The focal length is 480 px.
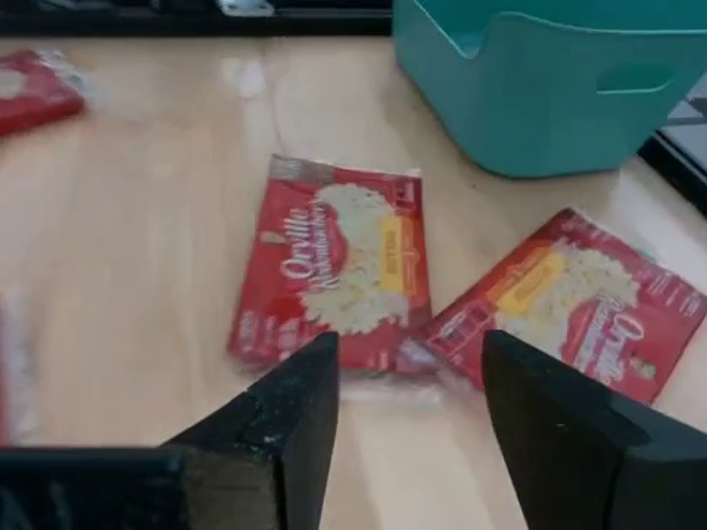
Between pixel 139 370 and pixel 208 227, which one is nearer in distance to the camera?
pixel 139 370

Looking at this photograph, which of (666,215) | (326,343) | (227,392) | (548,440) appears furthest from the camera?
(666,215)

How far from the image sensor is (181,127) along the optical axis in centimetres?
36.5

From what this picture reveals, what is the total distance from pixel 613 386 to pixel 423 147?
22.2cm

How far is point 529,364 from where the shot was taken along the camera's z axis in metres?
0.084

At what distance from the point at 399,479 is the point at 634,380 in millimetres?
132

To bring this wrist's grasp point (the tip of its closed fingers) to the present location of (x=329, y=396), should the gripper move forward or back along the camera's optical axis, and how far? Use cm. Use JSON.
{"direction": "back", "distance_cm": 2.2}

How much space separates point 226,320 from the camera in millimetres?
251

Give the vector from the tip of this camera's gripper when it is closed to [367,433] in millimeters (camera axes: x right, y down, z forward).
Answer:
(-6, 58, 109)

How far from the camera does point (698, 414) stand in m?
0.239

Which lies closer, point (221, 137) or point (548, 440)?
point (548, 440)

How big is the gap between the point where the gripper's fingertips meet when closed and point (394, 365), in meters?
0.128

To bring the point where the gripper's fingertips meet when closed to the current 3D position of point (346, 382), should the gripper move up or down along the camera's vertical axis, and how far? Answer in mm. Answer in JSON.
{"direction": "down", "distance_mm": 39}

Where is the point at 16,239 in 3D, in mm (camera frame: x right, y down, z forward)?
(-193, -15, 275)

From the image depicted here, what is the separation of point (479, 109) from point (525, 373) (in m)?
0.289

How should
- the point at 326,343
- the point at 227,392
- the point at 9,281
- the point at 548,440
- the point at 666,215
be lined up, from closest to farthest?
1. the point at 548,440
2. the point at 326,343
3. the point at 227,392
4. the point at 9,281
5. the point at 666,215

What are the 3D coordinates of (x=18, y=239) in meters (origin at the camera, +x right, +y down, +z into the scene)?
(-0.193, -0.015, 0.275)

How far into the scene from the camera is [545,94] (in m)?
0.298

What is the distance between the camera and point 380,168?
353mm

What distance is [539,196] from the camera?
0.348 meters

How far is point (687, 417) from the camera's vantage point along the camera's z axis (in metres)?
0.237

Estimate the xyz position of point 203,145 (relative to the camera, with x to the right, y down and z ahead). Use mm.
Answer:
(-110, -88, 352)

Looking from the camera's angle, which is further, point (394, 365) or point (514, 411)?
point (394, 365)

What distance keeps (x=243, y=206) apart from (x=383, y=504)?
0.648ft

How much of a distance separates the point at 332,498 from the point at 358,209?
168 mm

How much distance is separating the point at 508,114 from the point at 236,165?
0.192 metres

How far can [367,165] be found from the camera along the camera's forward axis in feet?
1.159
